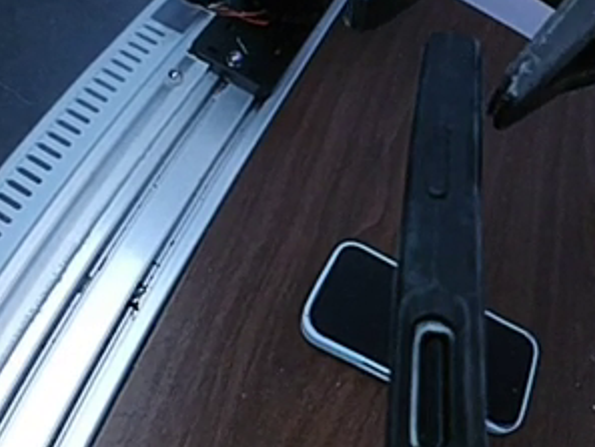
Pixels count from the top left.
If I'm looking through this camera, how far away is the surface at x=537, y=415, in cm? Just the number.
41.5
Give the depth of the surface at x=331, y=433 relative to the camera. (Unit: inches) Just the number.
14.7
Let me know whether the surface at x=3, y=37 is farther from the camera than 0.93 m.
No
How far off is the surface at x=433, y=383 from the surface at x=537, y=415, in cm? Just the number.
37.9
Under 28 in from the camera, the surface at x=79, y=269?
Yes
